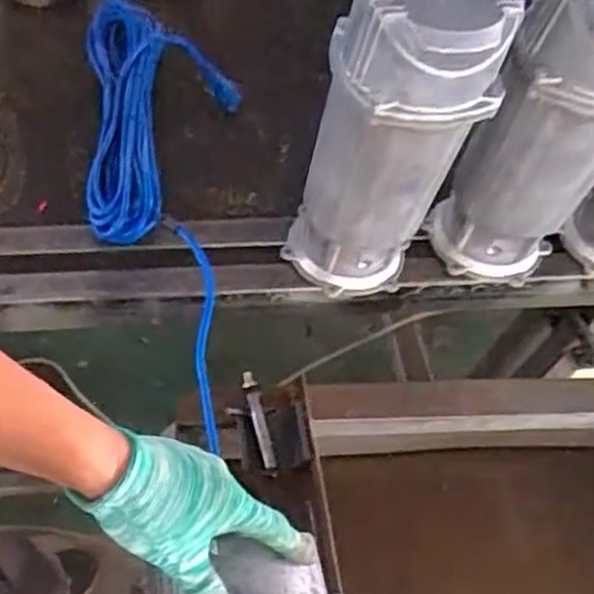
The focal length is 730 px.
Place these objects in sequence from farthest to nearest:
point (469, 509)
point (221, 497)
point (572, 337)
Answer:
point (572, 337) → point (469, 509) → point (221, 497)

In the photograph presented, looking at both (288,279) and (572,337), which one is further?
(572,337)

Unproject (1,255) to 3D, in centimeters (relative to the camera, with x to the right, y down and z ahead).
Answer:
(-32.8, -4.7, 77.5)

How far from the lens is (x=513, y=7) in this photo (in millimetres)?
625

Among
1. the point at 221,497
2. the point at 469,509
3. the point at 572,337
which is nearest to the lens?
the point at 221,497

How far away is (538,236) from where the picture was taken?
0.832 metres

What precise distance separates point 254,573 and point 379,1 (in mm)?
426

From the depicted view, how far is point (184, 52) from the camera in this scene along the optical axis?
97.4 centimetres

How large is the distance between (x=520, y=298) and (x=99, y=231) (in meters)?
0.490

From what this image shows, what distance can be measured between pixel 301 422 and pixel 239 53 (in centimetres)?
66.6

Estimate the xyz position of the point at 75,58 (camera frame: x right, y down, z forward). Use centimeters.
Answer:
(-30.4, -32.0, 100.0)

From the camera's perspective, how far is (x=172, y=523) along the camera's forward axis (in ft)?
1.439

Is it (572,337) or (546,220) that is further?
(572,337)

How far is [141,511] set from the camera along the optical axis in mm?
428

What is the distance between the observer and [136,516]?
428 millimetres

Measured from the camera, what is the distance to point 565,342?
1.021 metres

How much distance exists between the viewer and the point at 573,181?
2.494 feet

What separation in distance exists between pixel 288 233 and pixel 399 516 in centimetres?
33.4

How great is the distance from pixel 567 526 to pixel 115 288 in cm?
52.6

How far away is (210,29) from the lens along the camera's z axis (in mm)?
1149

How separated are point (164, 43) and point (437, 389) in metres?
0.570

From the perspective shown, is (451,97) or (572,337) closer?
(451,97)

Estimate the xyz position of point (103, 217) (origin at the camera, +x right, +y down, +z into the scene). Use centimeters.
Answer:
(-20.9, -8.4, 77.1)
